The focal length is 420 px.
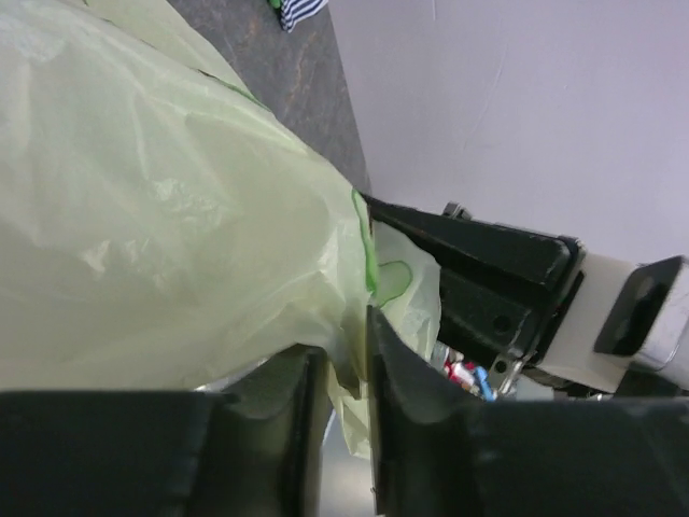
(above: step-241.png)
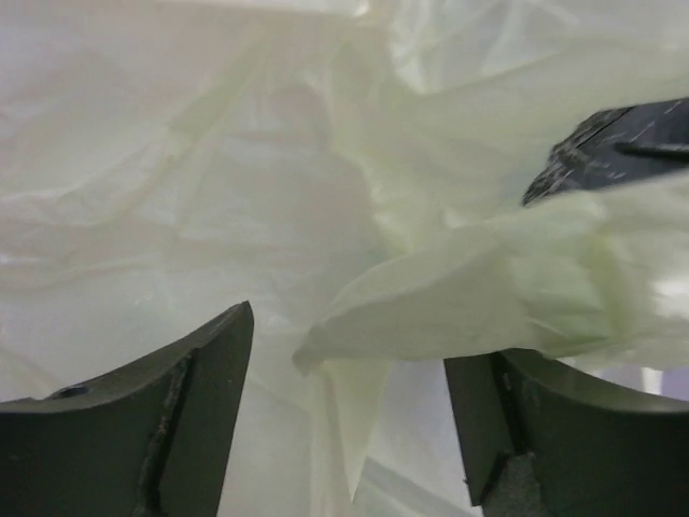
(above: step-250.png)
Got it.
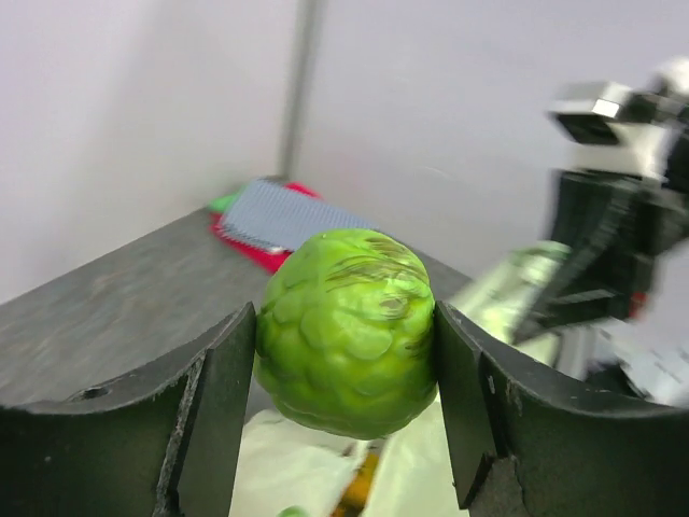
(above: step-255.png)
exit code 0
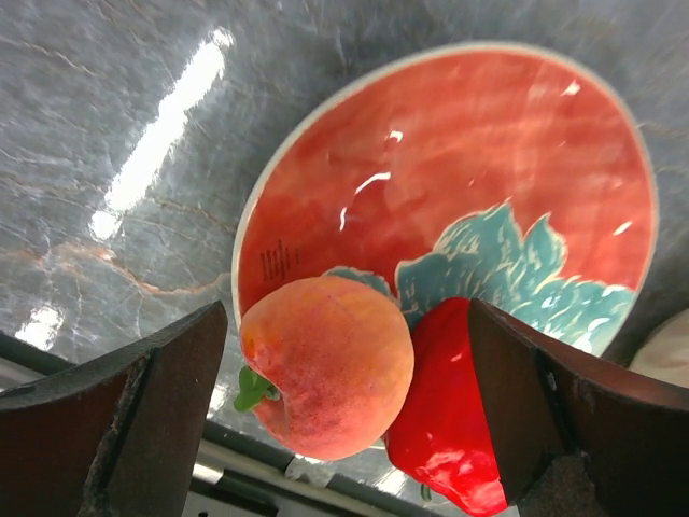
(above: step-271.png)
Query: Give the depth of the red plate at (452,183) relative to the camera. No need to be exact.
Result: 20cm
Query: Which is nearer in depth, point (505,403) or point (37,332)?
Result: point (505,403)
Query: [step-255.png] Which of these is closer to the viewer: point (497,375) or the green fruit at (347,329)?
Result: point (497,375)
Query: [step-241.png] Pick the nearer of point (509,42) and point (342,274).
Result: point (342,274)
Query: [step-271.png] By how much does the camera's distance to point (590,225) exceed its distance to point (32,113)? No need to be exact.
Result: 5cm
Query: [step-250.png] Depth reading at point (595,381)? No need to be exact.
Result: 8cm
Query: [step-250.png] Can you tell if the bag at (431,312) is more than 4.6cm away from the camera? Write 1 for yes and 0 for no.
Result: 1
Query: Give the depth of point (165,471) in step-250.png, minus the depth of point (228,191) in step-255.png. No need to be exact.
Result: -84cm
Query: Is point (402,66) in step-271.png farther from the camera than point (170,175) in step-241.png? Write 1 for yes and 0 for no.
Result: 1
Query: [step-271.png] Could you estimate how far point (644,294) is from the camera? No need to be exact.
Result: 27cm
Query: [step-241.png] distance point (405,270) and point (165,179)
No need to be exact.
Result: 11cm
